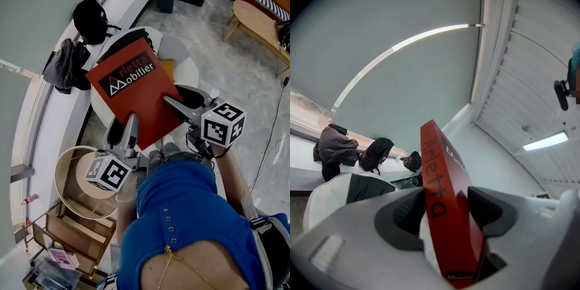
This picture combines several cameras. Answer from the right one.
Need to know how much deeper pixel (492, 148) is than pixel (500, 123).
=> Behind pixel (500, 123), at a greater camera distance, sits pixel (492, 148), by 0.4 m.
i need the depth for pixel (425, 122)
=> The distance from the camera to pixel (425, 122) is 1.4 m.
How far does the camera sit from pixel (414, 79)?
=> The camera depth at pixel (414, 79) is 0.7 m.
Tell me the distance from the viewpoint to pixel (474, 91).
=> The range from the camera to pixel (474, 91) is 1.7 m.
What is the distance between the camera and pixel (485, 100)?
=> In this image, the depth of pixel (485, 100) is roughly 1.9 m.
